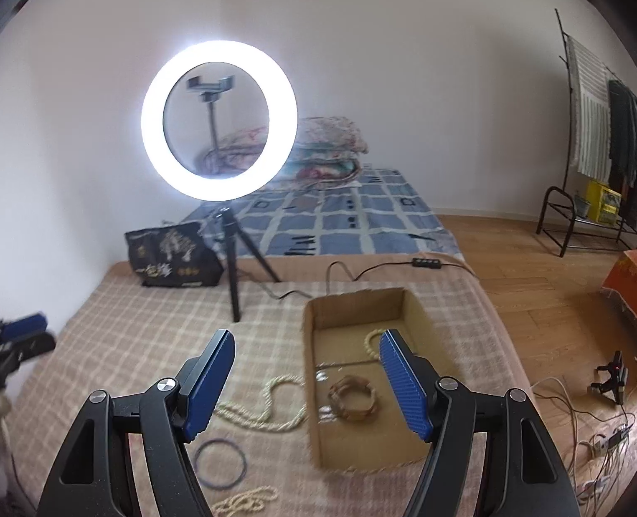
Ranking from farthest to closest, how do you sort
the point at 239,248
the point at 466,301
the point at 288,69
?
the point at 288,69 → the point at 239,248 → the point at 466,301

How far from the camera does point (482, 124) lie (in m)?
1.233

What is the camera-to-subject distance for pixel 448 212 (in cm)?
159.7

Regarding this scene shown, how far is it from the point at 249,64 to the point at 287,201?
0.756 meters

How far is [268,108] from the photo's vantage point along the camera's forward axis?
29.4 centimetres

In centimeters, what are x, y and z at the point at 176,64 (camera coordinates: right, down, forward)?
(-19.9, -28.3, 24.8)

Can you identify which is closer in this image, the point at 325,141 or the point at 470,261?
the point at 325,141

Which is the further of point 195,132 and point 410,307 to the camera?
point 195,132

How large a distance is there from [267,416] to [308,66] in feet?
5.316

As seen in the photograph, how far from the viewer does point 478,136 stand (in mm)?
1283

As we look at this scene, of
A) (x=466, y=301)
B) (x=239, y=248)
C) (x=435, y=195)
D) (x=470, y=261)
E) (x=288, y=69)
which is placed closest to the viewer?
(x=466, y=301)

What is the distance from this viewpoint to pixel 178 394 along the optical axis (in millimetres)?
64

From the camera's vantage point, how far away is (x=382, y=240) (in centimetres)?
68.5

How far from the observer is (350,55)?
114.3 centimetres

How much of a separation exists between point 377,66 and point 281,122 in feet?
4.374

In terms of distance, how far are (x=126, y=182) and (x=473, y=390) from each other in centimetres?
102.3

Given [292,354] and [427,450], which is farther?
[292,354]

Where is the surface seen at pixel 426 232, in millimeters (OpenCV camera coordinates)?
(326, -80, 726)

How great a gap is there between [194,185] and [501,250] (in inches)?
57.79

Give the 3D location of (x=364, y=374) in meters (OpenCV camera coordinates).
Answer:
(0.064, 0.159, 0.323)

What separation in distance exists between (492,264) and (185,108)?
1644mm

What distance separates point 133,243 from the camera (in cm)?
49.7

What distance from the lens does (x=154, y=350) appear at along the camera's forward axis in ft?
1.213
